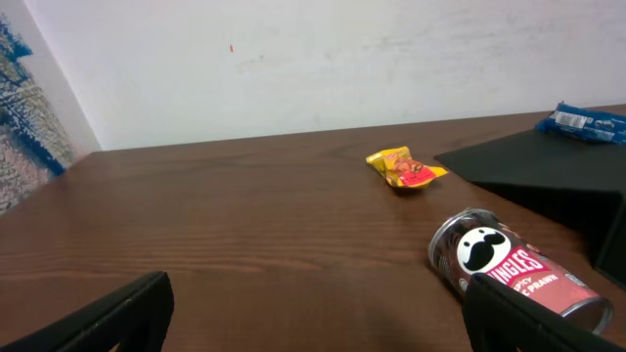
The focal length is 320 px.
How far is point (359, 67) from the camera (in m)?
0.560
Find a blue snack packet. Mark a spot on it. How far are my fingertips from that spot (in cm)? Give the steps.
Where the fingertips would meet: at (311, 289), depth ≈ 9.5 cm
Blue snack packet: at (592, 126), depth ≈ 43.5 cm
Forward = object depth - fingertip depth = 43.5 - 9.5 = 34.0 cm
Right of the fingertips ≈ 38.5 cm
Down from the fingertips ≈ -10.3 cm
Straight-line distance = √(forward² + right² + down²) = √(34.0² + 38.5² + (-10.3)²) = 52.4 cm
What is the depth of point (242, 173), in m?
0.506
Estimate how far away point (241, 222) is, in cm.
39.9
